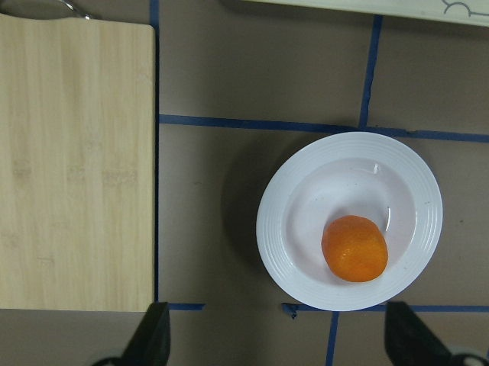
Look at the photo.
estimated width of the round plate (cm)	23.2
